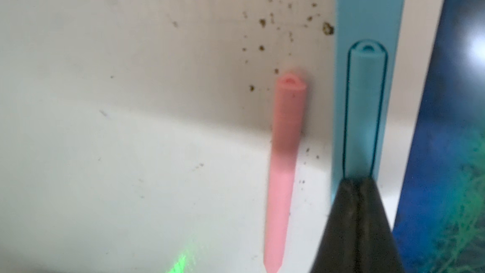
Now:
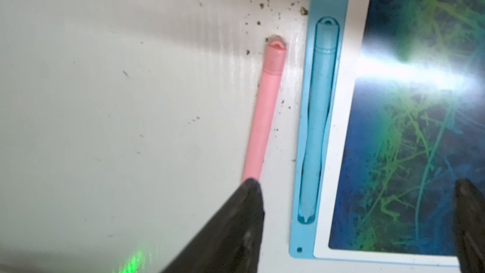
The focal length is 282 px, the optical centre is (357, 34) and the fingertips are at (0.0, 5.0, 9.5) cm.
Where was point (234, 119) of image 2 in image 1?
[246, 169]
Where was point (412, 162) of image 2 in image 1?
out of view
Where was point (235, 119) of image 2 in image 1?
[248, 169]
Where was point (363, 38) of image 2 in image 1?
[428, 71]
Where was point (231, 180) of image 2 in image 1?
[252, 231]
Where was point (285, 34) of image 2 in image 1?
[303, 64]
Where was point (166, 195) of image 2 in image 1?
[182, 238]
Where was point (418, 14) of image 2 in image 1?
out of view
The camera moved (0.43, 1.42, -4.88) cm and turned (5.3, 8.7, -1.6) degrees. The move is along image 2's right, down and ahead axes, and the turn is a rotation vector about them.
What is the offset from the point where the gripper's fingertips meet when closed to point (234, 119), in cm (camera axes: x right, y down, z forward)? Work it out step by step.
Same point in image 1: (246, 169)
Lens distortion: small
Without the rotation = (246, 169) rotated by (-5.3, -8.7, 1.6) degrees = (180, 211)
Parallax in y = 211 - 119 = 92 px
Pixels from centre = 211 - 34 = 177 px
Depth = (focal length * move down - pixels from centre * move ahead) / parallax = (282 * 1.42 - 177 * (-4.88)) / 92 = (400.44 - (-863.76)) / 92 = 1264.2 / 92 = 13.7 cm
Right of the camera ≈ -6.0 cm
Down from the camera ≈ 3.9 cm
From the fingertips = (right, down, depth) - fingertips = (-6.0, 3.9, 13.7) - (0.0, 5.0, 9.5) = (-6.0, -1.1, 4.2) cm
Would closing now pinch that exact spot? no
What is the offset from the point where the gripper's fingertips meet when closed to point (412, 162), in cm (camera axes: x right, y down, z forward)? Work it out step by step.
Same point in image 1: out of view, so can't triangulate
Depth ≈ 15.1 cm
Right of the camera ≈ 2.9 cm
Down from the camera ≈ 6.4 cm
From the fingertips = (right, down, depth) - fingertips = (2.9, 6.4, 15.1) - (0.0, 5.0, 9.5) = (2.9, 1.4, 5.6) cm
Would closing now pinch that exact spot? no
